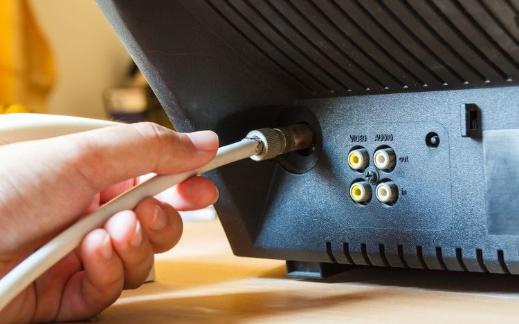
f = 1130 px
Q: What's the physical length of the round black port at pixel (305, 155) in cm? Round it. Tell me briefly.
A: It measures roughly 3 cm.
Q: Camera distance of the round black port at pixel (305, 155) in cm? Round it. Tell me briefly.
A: Its depth is about 47 cm.
